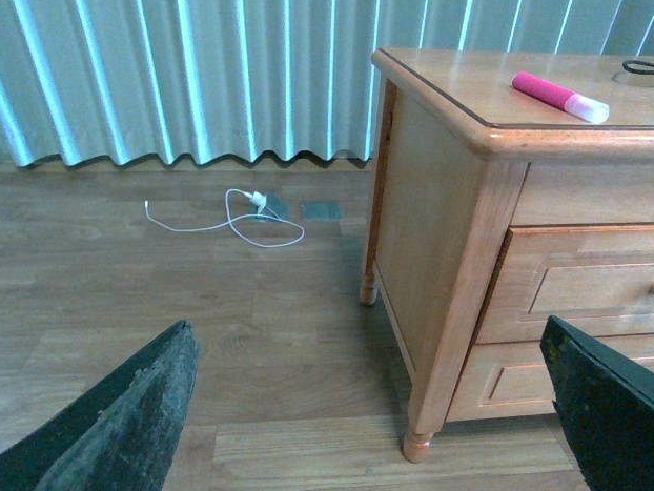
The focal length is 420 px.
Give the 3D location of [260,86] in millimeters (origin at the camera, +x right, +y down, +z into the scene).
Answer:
(-220, -522, 1383)

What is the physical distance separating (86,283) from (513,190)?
92.5 centimetres

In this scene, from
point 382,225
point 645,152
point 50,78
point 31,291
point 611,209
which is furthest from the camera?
point 50,78

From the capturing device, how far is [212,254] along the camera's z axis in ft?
3.459

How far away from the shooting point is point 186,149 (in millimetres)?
1469

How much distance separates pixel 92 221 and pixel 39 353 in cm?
49.0

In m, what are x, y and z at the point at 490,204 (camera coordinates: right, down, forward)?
(0.142, -0.036, 0.365)

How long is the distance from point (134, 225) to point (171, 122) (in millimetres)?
439

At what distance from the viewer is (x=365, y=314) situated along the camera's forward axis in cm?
89.4

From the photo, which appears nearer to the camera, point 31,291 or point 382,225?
point 382,225

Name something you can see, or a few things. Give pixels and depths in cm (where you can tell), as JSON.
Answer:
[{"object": "pink marker", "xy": [560, 97], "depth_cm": 36.8}, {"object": "white cable", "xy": [241, 218]}]

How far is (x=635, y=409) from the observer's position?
7.2 centimetres

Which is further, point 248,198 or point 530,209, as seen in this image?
point 248,198

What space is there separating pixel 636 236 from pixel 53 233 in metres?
1.237

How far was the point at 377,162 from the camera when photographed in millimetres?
712

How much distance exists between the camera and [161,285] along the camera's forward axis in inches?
37.36

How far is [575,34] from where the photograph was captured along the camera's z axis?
4.361 feet

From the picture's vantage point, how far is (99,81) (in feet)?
4.191
